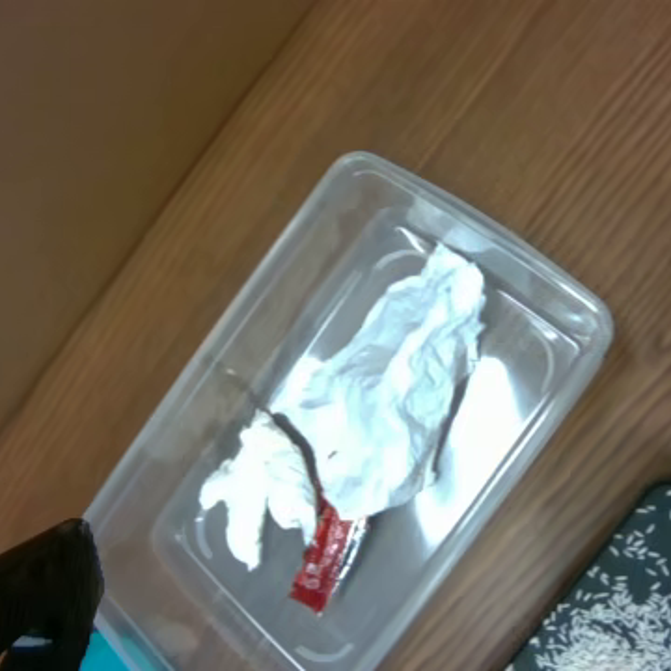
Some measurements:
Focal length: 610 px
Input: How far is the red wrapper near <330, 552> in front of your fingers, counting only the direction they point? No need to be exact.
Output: About 22 centimetres.
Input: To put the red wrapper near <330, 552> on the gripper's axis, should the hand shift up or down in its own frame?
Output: Down.
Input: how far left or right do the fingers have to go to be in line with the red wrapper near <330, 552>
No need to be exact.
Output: Left 4 centimetres.
